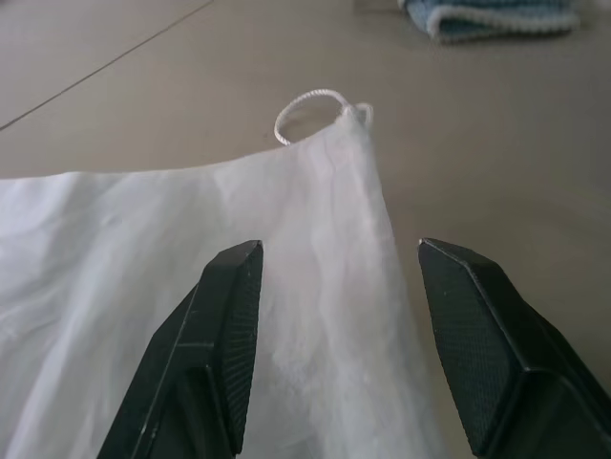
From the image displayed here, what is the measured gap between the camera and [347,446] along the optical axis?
0.342 ft

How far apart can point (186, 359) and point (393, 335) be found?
0.081 meters

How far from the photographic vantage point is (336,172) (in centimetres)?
17.3

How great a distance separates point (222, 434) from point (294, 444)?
0.049 meters

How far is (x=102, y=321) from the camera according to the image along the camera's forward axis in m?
0.126

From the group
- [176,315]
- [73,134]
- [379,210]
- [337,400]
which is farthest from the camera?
[73,134]

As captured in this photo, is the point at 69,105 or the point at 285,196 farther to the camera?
the point at 69,105

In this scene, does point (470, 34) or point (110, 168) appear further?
point (470, 34)

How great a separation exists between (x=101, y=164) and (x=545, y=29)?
26.7 cm

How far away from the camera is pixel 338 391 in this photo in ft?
0.372

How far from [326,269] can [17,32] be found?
291mm

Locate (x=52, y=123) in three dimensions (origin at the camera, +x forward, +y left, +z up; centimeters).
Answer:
(20.5, 13.7, 5.8)

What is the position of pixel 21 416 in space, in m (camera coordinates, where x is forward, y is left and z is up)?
(0.107, 0.081, -0.053)

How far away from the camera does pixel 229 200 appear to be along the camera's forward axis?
0.164 meters

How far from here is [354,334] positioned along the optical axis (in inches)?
4.89

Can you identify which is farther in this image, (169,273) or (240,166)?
(240,166)

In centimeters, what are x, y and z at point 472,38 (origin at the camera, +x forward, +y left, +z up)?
(24.3, -10.9, 12.4)

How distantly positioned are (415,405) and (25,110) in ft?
0.815

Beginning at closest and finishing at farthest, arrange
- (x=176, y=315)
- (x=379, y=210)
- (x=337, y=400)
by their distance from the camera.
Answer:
(x=176, y=315)
(x=337, y=400)
(x=379, y=210)

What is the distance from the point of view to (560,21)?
233mm

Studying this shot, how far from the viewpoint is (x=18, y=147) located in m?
0.191

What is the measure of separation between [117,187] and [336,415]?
0.433 feet

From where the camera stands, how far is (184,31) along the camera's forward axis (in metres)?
0.265
